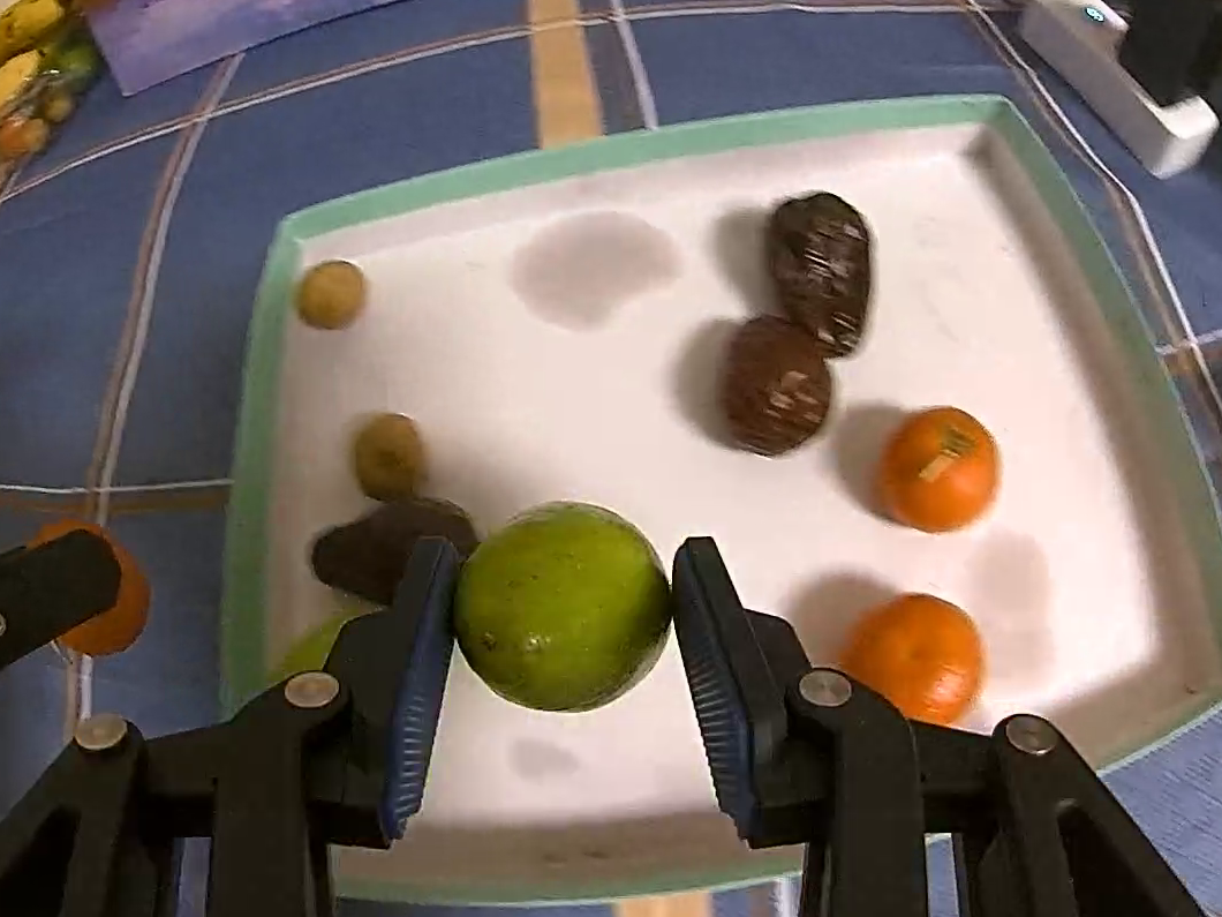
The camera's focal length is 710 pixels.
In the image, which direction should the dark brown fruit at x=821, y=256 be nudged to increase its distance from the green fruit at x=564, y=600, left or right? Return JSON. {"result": "right"}
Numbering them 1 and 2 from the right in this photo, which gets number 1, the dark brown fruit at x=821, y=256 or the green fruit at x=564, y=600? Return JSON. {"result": "the dark brown fruit"}
